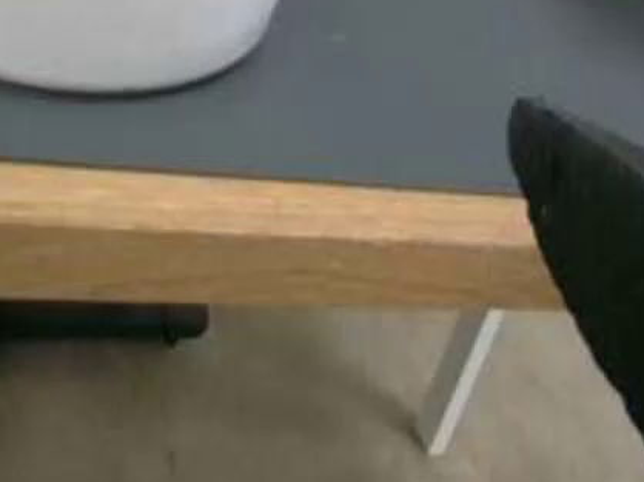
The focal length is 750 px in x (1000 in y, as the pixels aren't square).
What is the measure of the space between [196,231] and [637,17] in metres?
0.349

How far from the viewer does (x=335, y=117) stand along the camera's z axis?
12.09 inches

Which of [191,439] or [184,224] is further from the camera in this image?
[191,439]

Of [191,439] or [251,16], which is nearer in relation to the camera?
[251,16]

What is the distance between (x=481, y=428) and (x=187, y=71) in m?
1.241

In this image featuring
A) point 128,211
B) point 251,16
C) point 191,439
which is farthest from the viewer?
point 191,439

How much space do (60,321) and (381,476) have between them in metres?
0.562

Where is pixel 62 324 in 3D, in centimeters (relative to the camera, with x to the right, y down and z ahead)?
(-44.4, 11.0, 124.9)

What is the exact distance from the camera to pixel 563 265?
128 mm

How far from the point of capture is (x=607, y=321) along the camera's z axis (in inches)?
4.65

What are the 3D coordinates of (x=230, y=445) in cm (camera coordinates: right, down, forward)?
(-15.0, 24.2, 122.0)

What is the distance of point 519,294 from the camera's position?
1.021 feet

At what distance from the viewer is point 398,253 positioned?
0.280 meters

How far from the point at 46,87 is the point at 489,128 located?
18.7cm

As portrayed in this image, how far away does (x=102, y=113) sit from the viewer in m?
0.258

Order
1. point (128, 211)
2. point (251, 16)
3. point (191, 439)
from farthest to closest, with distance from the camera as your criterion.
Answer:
1. point (191, 439)
2. point (251, 16)
3. point (128, 211)

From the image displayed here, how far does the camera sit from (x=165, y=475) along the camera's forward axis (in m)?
1.142

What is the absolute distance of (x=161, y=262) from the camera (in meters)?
0.248

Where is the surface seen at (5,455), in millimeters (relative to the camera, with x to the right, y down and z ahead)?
(-462, 239, 1061)

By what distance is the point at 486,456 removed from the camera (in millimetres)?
1400

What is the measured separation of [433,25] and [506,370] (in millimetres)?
1240

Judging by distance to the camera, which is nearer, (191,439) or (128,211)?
(128,211)

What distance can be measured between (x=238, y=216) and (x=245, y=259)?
1.3cm
